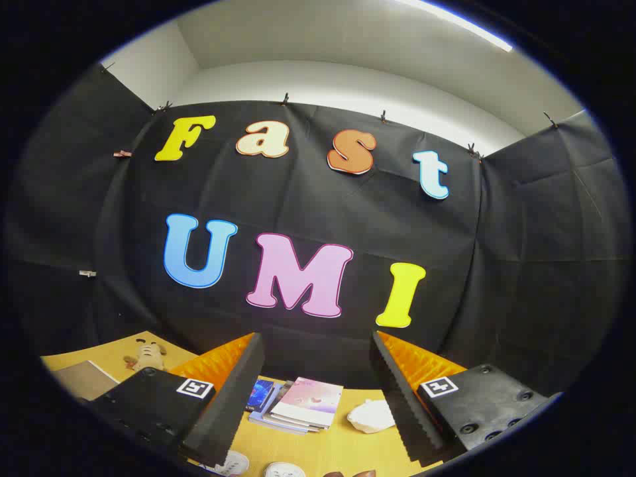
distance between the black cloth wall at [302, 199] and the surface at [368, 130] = 48.4 cm
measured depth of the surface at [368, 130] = 84.5 cm
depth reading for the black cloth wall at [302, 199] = 79.0 cm
